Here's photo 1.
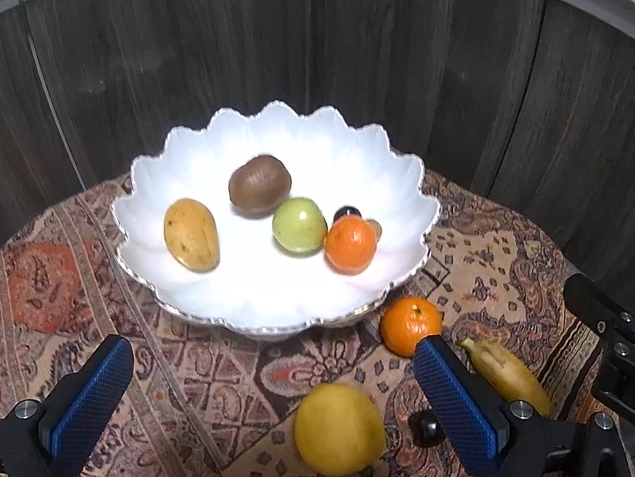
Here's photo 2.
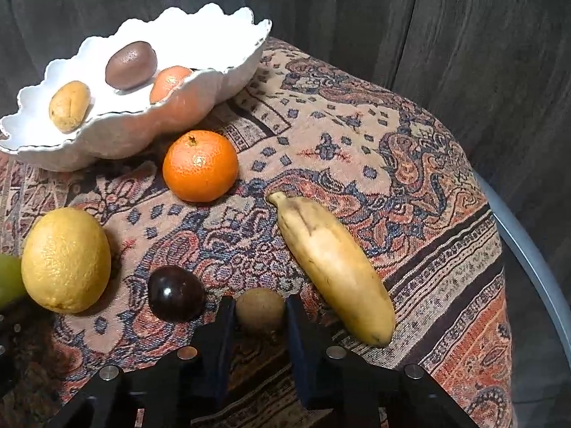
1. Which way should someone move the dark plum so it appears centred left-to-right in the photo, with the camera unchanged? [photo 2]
Right
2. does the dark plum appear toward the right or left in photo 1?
Right
